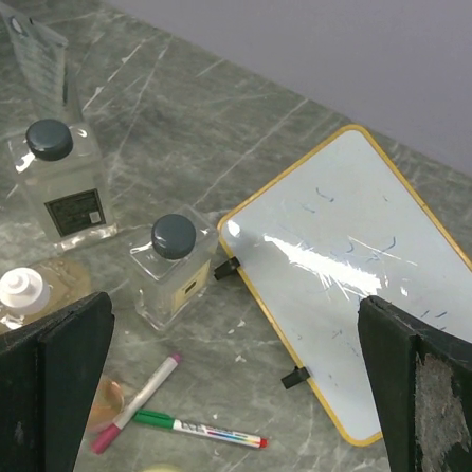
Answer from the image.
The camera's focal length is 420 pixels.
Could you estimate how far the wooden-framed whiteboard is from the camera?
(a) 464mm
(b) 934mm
(a)
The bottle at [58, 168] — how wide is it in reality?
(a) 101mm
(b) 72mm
(b)
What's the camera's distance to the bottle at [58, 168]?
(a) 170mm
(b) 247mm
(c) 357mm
(c)
